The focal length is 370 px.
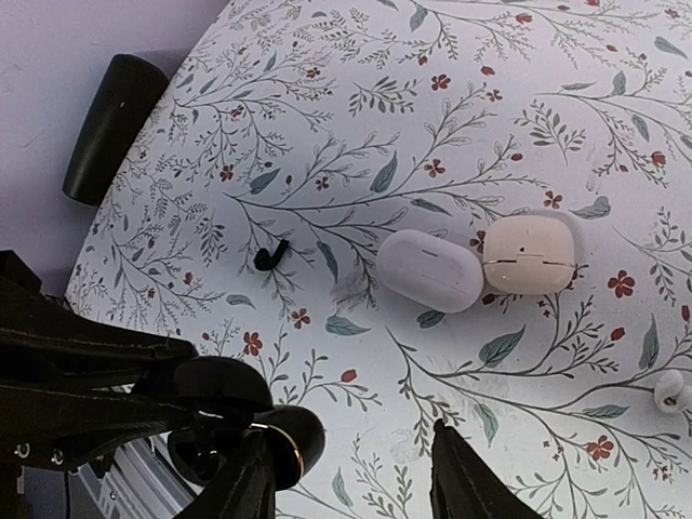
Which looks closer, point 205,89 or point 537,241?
point 537,241

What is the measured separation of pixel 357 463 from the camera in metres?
0.211

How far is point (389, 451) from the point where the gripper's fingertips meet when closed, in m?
0.133

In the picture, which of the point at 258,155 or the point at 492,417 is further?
the point at 258,155

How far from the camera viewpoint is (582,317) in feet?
0.594

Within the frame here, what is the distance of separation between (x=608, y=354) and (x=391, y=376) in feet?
0.434

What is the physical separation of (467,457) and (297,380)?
0.609ft

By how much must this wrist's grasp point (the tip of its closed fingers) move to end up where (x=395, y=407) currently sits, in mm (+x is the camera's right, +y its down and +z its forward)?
(28, 40, 119)

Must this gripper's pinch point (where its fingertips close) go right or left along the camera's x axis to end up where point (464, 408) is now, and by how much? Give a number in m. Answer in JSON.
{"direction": "right", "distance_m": 0.067}

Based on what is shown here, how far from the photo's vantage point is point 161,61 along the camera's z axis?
19.13 inches

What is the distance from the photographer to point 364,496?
0.202 meters

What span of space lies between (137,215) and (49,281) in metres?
0.266

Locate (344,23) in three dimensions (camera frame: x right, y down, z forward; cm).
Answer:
(-0.3, -24.2, 32.9)

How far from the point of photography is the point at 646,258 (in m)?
0.171

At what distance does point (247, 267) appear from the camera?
289mm

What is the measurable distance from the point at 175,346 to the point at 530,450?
191mm

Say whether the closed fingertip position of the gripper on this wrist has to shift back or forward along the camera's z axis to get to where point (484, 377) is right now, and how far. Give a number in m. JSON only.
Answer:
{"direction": "forward", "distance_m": 0.103}

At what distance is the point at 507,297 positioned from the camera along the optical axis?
0.667 ft

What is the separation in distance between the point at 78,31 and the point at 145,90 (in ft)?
0.494

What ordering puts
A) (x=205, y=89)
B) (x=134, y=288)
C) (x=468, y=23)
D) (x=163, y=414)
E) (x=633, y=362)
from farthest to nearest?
(x=205, y=89) > (x=134, y=288) > (x=468, y=23) > (x=633, y=362) > (x=163, y=414)

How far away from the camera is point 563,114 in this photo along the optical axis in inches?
8.44

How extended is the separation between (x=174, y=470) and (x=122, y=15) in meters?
0.594

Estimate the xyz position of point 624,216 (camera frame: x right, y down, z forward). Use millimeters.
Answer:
(171, -25, 183)

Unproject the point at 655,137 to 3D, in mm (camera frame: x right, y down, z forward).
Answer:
(211, -81, 181)

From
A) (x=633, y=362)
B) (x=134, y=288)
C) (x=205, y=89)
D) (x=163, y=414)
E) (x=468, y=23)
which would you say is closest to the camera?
(x=163, y=414)

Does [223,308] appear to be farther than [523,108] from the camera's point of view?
Yes

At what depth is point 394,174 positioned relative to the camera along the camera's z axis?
0.257m
